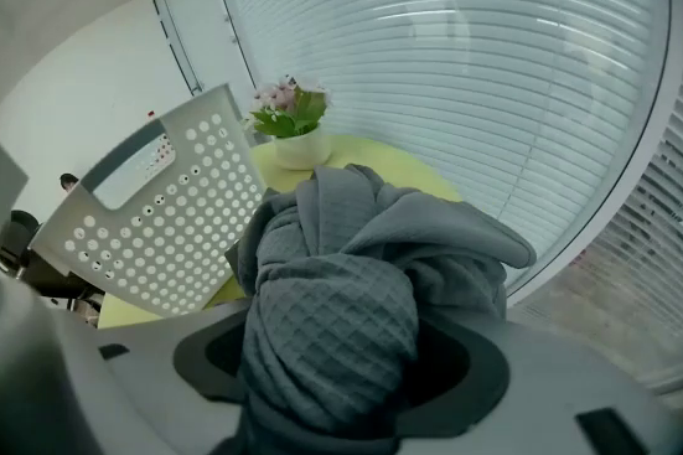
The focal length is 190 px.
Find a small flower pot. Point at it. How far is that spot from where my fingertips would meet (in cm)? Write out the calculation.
Where the fingertips would meet: at (321, 292), depth ≈ 10.7 cm
Small flower pot: at (296, 153), depth ≈ 38.9 cm
Ahead = object depth - fingertip depth = 38.9 - 10.7 = 28.2 cm
Right of the fingertips ≈ -7.1 cm
Down from the fingertips ≈ -16.2 cm
Distance = √(ahead² + right² + down²) = √(28.2² + (-7.1)² + (-16.2)²) = 33.3 cm
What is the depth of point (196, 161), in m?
0.164
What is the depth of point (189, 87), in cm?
181.2
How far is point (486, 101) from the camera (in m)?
0.242
